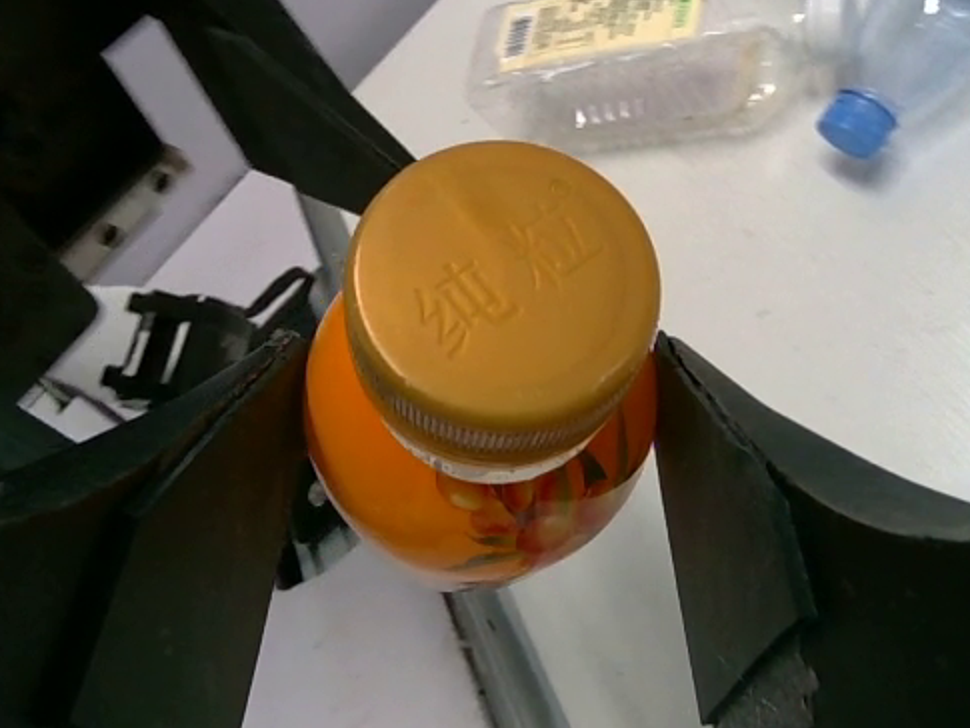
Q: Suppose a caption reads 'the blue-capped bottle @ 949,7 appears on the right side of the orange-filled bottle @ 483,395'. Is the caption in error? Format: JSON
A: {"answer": "no"}
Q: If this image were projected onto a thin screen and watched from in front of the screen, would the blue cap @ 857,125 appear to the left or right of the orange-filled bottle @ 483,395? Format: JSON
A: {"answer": "right"}
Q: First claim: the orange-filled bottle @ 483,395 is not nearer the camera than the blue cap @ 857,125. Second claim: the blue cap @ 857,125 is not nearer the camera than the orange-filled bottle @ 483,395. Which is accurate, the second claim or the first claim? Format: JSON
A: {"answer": "the second claim"}
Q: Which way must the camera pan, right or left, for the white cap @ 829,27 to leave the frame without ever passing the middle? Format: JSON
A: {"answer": "left"}
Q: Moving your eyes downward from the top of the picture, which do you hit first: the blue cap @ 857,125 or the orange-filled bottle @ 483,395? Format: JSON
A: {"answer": "the blue cap"}
